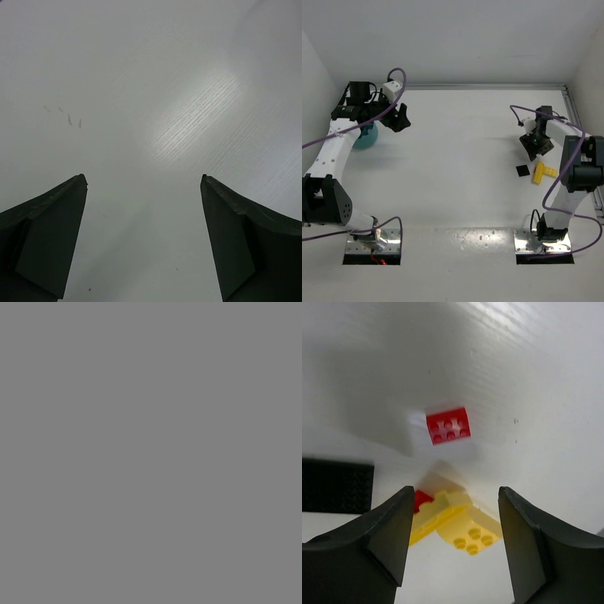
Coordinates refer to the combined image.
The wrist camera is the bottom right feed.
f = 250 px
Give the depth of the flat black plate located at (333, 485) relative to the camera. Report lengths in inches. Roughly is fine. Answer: 6
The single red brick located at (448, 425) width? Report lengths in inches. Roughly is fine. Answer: 1
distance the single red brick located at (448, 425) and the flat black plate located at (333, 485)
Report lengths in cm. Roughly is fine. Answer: 9
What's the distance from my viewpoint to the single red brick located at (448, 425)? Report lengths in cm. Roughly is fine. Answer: 14
